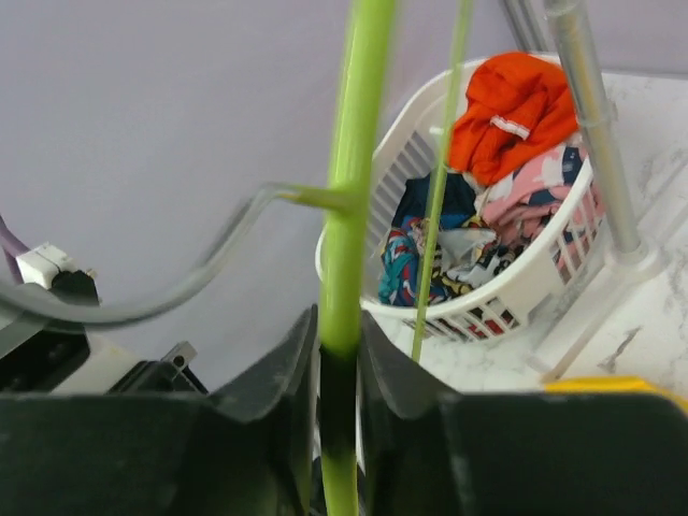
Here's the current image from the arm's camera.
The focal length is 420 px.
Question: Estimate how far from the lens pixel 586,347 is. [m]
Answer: 0.484 meters

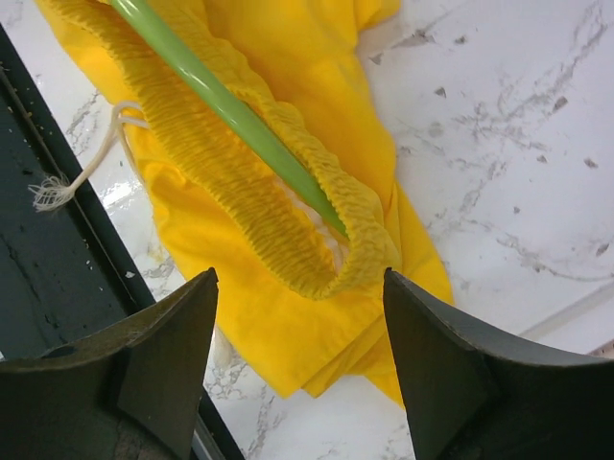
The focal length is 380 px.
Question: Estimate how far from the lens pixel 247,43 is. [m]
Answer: 0.280 meters

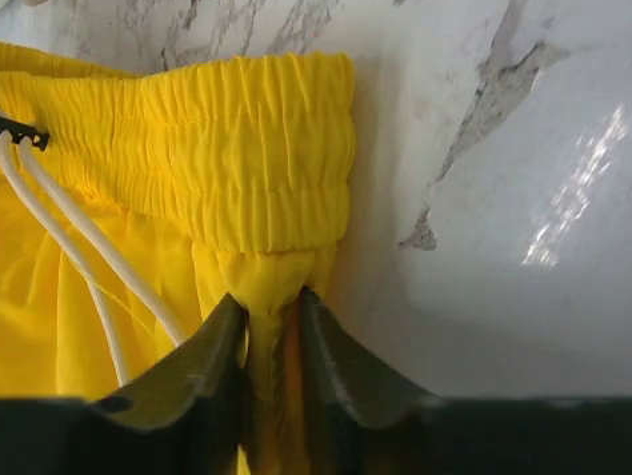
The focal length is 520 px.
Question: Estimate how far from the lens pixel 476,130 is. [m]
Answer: 0.119 meters

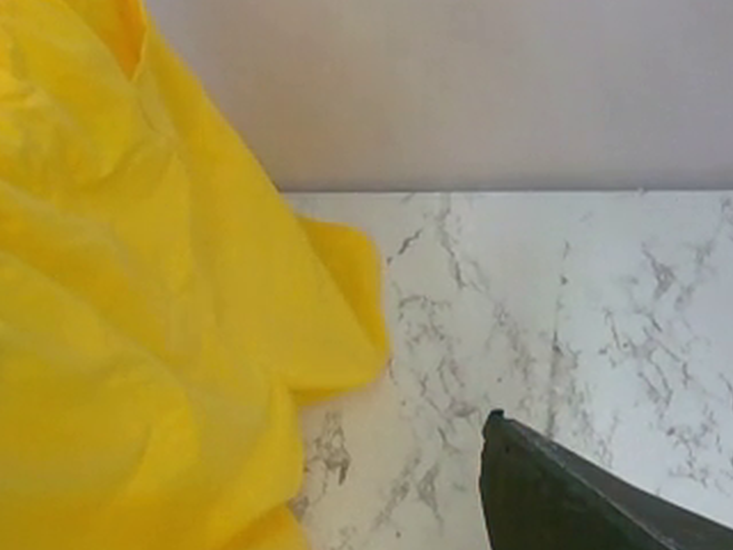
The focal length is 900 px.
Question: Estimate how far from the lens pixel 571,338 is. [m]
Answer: 0.680 meters

